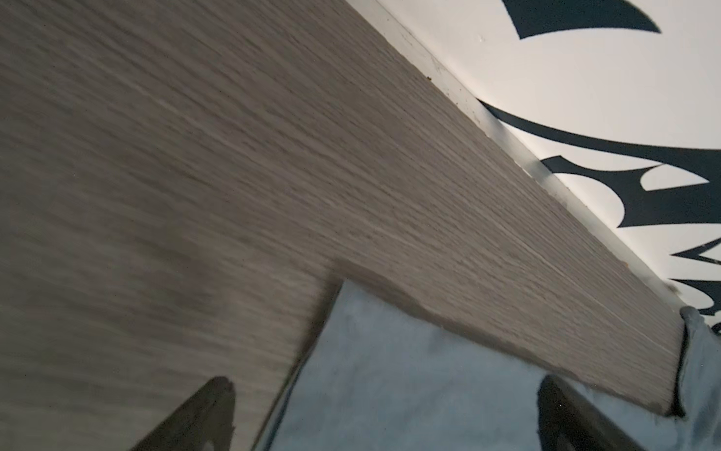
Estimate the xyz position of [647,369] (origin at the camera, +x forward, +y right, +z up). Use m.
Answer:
(0.288, 0.262, -0.123)

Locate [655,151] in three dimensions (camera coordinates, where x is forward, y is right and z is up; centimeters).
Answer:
(20.7, 20.0, 4.7)

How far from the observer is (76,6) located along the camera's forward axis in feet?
0.35

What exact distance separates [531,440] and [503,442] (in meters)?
0.03

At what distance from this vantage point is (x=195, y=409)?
0.08 m

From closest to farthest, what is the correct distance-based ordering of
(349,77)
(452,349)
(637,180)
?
(349,77) → (452,349) → (637,180)

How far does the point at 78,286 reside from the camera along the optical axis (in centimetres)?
10.5

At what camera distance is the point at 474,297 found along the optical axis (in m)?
0.18

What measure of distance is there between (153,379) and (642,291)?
372 mm

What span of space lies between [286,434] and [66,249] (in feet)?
0.31

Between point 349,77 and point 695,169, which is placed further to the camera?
point 695,169

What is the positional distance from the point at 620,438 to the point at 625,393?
10.86 inches

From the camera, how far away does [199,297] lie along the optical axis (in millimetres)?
120

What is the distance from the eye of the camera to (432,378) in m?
0.17

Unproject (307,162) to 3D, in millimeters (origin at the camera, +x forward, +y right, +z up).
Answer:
(140, -22, 25)

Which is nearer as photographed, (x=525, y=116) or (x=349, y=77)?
(x=349, y=77)

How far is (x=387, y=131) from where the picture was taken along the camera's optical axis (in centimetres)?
16.0

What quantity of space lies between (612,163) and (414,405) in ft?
0.70

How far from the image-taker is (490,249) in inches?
7.58

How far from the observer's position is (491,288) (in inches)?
7.51

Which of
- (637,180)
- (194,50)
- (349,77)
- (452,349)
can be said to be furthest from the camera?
(637,180)

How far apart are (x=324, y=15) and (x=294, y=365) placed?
0.463 feet

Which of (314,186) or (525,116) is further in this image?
(525,116)
